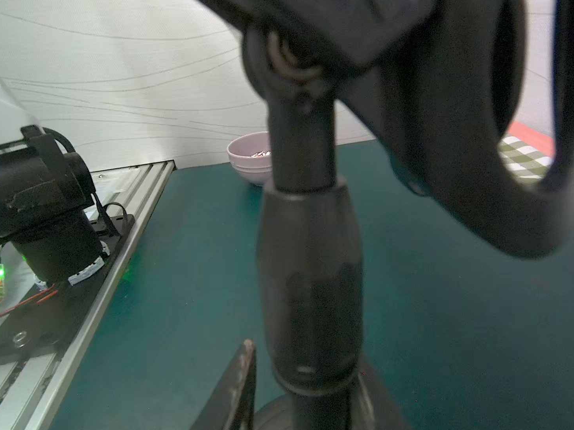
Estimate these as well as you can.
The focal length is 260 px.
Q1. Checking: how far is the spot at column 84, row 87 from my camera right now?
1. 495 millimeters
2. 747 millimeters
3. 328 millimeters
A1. 1.

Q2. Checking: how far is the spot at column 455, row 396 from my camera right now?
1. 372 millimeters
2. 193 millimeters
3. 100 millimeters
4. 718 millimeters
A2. 2.

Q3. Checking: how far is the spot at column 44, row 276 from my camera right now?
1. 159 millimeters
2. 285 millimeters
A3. 2.

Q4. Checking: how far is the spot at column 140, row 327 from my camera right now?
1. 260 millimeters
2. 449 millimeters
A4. 1.

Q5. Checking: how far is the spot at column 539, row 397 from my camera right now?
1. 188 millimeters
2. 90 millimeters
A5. 1.

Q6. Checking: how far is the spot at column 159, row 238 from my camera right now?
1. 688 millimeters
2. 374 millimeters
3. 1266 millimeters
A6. 2.

